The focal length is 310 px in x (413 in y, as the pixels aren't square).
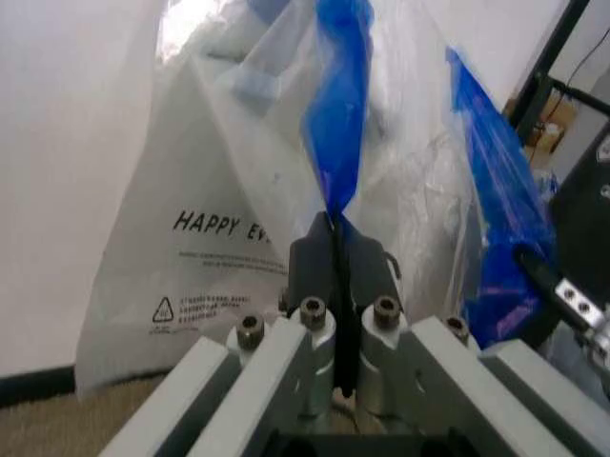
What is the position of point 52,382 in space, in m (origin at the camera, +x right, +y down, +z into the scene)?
(-0.401, 0.181, 0.489)

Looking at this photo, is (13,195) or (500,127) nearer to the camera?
(500,127)

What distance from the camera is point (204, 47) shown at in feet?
1.04

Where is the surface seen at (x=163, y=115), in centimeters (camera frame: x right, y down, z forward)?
(-14.9, -9.2, 32.6)

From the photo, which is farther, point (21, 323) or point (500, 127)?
point (21, 323)

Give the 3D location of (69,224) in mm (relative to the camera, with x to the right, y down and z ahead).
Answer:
(-298, -6, 389)

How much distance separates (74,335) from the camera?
1.541ft

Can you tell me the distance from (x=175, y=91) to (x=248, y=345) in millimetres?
298

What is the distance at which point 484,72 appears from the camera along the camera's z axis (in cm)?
56.7

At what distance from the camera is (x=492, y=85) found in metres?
0.59

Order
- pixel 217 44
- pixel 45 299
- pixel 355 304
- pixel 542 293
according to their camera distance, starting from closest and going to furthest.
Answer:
pixel 355 304 < pixel 542 293 < pixel 217 44 < pixel 45 299

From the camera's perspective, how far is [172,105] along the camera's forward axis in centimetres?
32.6

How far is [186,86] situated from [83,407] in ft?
1.50

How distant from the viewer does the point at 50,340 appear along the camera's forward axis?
18.02 inches

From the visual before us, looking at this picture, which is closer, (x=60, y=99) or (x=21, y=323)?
(x=60, y=99)

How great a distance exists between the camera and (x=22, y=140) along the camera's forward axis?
0.33m

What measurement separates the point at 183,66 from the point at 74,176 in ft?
0.58

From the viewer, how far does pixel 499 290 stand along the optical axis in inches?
10.15

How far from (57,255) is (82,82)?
18.4cm

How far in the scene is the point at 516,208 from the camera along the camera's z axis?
9.89 inches

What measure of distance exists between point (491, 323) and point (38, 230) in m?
0.50

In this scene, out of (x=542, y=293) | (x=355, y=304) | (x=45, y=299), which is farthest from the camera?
(x=45, y=299)

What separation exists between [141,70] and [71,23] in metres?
0.07
